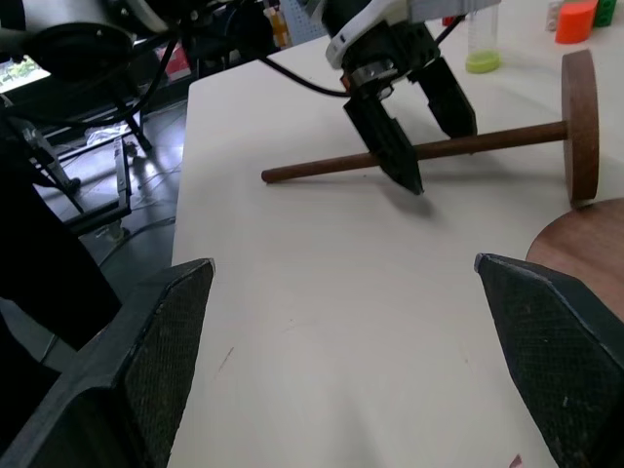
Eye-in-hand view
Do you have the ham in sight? no
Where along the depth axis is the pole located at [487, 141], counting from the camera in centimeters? 24.2
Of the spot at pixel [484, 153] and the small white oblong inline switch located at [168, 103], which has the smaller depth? not in frame
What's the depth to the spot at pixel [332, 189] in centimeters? 31.9
